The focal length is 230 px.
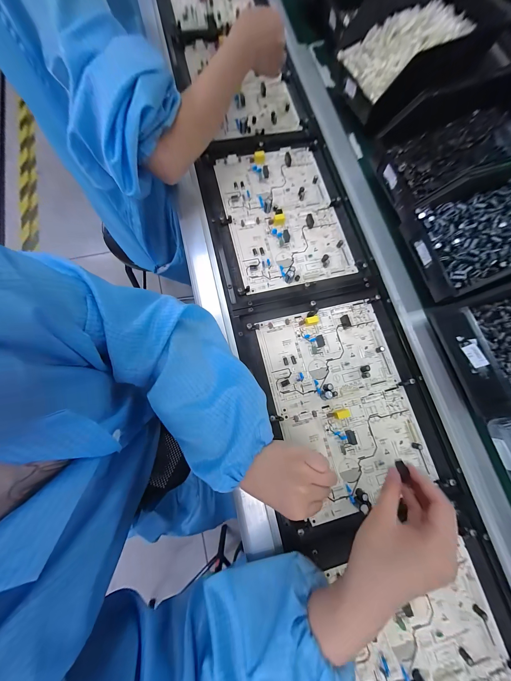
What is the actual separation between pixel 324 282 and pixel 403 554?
341 mm

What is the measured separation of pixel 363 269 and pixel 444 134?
0.255 metres

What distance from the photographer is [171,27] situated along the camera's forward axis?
508 millimetres

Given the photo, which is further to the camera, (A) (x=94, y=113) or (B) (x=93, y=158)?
(B) (x=93, y=158)

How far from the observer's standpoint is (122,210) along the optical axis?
0.466 meters

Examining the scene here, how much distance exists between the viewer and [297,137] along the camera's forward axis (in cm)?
45.8

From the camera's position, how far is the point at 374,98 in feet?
1.291

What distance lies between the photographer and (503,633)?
0.283 meters

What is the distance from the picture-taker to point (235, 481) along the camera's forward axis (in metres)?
0.239

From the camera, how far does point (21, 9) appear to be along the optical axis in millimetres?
242

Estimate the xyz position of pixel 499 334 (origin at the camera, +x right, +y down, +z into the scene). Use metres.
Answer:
(0.346, -0.008, 0.324)

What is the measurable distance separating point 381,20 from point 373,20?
0.014 metres

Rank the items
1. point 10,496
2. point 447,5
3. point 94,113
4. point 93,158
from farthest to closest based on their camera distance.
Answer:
point 447,5
point 93,158
point 94,113
point 10,496

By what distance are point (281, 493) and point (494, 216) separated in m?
0.475

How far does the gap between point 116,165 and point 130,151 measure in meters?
0.025

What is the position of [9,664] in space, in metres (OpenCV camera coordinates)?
(-0.149, 0.195, 0.138)

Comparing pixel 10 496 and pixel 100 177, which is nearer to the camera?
pixel 10 496

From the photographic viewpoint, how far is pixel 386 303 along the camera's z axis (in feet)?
1.253

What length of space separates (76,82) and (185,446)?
1.452ft

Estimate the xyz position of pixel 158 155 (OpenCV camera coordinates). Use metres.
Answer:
(-0.139, -0.266, 0.328)

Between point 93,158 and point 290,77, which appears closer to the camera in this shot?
point 93,158

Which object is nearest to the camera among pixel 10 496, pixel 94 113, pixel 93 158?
pixel 10 496

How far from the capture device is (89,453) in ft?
0.648
